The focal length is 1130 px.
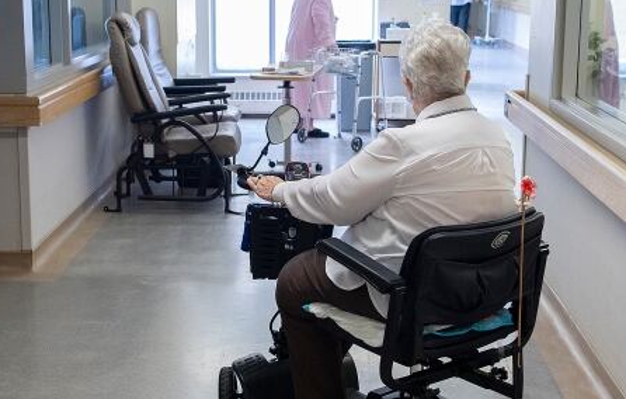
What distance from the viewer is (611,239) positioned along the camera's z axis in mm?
3606

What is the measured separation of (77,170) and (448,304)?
3.80m

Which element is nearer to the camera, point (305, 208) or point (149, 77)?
point (305, 208)

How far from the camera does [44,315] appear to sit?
458 centimetres

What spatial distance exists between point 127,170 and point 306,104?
2941 mm

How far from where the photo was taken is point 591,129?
391 cm

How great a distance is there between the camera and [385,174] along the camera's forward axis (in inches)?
110

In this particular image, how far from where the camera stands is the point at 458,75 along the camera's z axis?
113 inches

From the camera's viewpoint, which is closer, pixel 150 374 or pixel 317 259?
pixel 317 259

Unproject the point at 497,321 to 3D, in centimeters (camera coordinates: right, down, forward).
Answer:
(47, 31, 288)

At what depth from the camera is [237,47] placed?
11.0 m

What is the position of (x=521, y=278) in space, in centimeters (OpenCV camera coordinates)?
(52, 20, 279)

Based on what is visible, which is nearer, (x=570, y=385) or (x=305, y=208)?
(x=305, y=208)

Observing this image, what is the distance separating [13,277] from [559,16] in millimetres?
2626

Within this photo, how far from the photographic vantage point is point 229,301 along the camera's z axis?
189 inches

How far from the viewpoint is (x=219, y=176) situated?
6822 millimetres

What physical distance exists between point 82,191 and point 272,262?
3.19 meters

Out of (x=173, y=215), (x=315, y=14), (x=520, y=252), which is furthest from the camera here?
(x=315, y=14)

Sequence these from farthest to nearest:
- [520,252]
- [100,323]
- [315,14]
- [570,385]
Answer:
[315,14] → [100,323] → [570,385] → [520,252]

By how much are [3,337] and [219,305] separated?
89 cm

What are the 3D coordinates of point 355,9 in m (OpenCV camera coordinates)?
(0.42, -1.85, 11.08)

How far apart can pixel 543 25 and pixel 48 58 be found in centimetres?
253

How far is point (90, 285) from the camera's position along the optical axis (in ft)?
16.5
